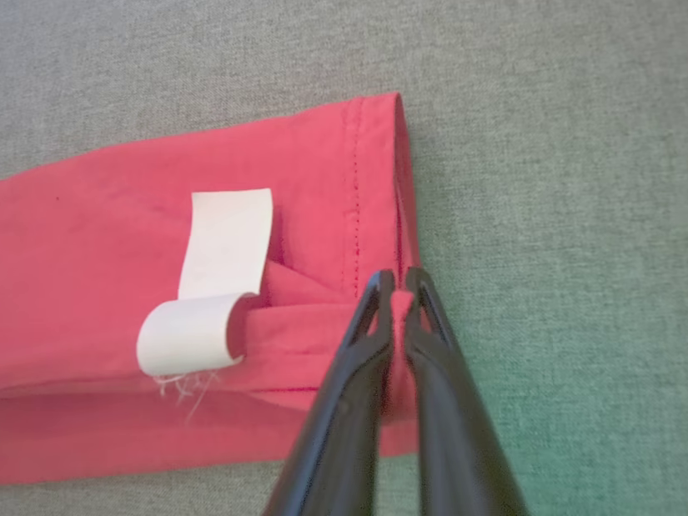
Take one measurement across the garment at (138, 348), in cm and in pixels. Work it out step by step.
Physical size ~ 12.0 cm
Edges: (110, 148), (156, 470)
Size in the image = sqrt((156 - 110)**2 + (470 - 148)**2) = 325 px
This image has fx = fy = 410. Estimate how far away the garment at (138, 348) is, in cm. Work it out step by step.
Depth = focal length * physical size / size in the image = 410 * 12.0 / 325 = 15.1 cm
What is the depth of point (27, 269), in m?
0.15
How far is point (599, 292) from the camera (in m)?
0.13
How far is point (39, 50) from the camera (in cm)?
20.3
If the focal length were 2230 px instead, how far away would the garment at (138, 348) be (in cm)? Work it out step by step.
Depth = focal length * physical size / size in the image = 2230 * 12.0 / 325 = 82.3 cm
